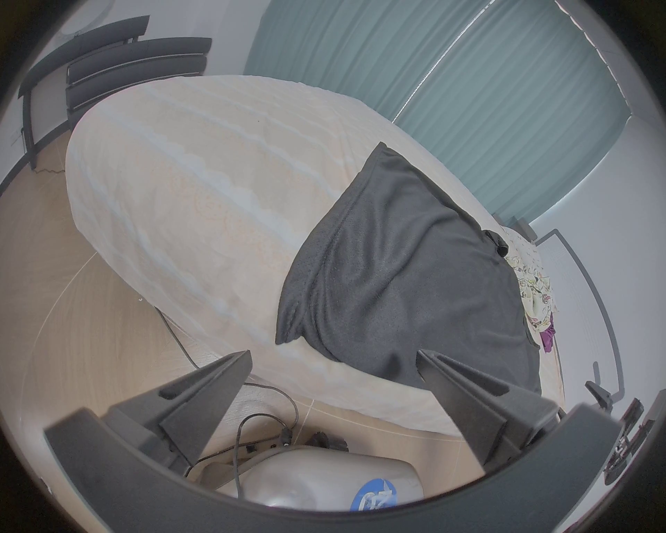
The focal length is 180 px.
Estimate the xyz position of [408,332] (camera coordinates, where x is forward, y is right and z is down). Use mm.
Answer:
(124, 57, 49)

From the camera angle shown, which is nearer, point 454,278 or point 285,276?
point 285,276

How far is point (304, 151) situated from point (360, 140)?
0.20m

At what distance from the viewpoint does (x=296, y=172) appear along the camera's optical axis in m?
0.15

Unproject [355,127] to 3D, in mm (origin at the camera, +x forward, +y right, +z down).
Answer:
(371, 58, -341)

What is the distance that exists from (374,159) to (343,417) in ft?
2.06

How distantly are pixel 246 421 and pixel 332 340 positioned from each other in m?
0.44

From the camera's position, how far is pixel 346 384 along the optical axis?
0.474 feet

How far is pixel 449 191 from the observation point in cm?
50.2

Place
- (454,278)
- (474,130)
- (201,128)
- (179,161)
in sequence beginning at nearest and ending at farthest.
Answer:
1. (179,161)
2. (201,128)
3. (454,278)
4. (474,130)

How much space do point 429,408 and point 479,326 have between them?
10.9cm

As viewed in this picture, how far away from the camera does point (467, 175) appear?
1289mm

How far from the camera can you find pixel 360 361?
113 mm

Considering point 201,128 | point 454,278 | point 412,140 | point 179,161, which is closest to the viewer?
point 179,161

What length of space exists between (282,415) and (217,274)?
468 mm

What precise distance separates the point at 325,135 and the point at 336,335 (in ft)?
0.91

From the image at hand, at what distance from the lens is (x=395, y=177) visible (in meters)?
0.25

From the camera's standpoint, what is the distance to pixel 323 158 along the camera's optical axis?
192mm

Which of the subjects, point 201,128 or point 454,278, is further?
point 454,278

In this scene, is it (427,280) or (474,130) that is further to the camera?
(474,130)

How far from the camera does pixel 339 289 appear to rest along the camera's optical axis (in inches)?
4.64

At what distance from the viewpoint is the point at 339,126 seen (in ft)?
0.93

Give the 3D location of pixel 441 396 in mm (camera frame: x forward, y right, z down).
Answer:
(65, 51, 60)
